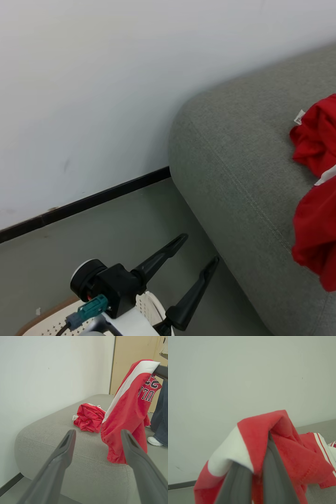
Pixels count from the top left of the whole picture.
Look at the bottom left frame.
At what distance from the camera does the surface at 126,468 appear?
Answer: 36.7 centimetres
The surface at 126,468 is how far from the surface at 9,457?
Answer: 54.4 centimetres
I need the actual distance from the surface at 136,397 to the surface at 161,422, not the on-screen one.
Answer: 81.9 centimetres
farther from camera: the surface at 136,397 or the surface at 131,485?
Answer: the surface at 131,485
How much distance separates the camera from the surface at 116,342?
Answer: 158.1 centimetres
